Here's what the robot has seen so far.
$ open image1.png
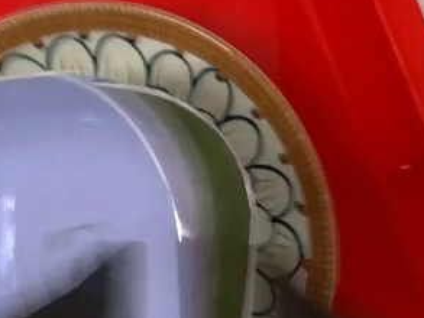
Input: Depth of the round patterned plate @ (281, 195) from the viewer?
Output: Around 22.3 cm
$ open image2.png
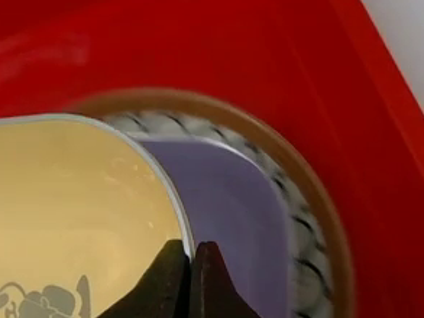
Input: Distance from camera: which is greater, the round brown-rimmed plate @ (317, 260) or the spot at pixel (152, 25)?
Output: The spot at pixel (152, 25)
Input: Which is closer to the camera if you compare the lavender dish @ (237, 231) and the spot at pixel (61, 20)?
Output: The lavender dish @ (237, 231)
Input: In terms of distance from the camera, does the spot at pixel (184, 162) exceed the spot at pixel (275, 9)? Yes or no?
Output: No
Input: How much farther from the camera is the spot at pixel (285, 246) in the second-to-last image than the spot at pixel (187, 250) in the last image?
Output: 8.9 cm
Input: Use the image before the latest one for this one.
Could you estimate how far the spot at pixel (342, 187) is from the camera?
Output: Around 24.5 cm
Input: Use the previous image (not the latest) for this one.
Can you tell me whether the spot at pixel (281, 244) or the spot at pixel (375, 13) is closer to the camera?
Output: The spot at pixel (375, 13)
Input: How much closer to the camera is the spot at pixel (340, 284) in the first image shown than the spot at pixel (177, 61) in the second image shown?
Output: 10.8 cm
